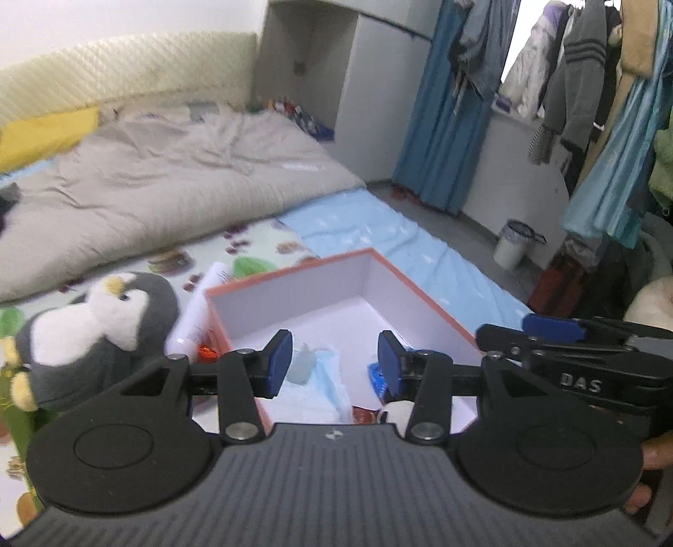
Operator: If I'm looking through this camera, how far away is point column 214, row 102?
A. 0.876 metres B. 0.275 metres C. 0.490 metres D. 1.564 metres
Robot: D. 1.564 metres
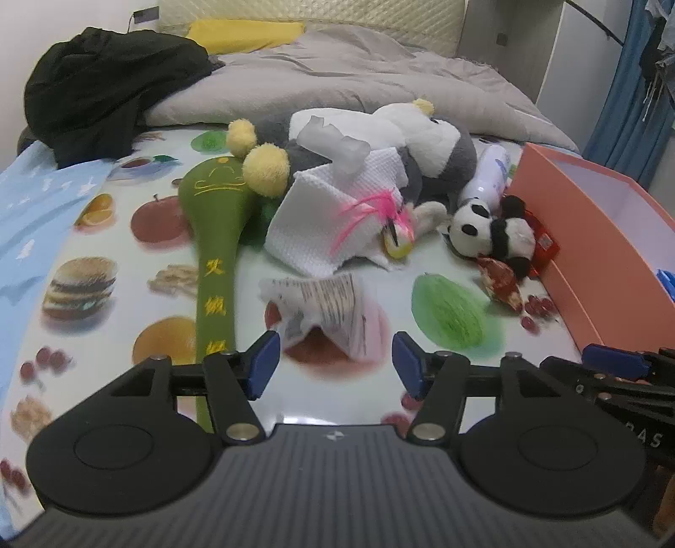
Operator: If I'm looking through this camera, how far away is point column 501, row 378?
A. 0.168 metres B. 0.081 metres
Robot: B. 0.081 metres
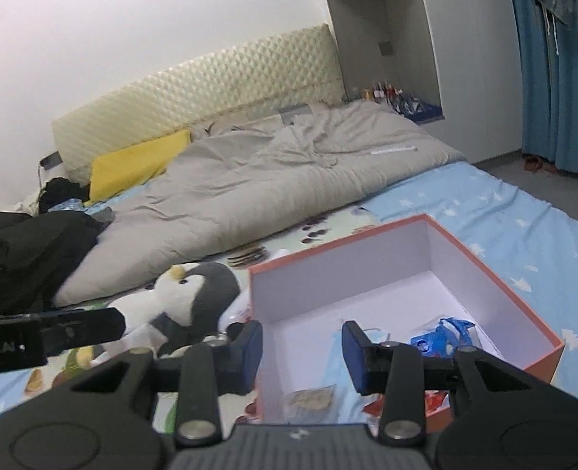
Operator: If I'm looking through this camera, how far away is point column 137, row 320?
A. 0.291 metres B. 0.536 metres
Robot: B. 0.536 metres
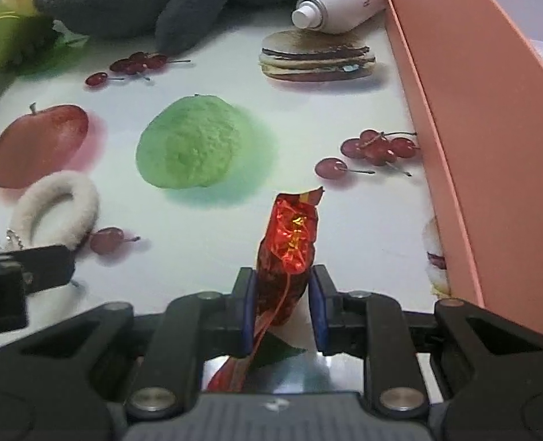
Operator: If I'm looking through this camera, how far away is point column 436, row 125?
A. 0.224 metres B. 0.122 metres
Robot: A. 0.224 metres
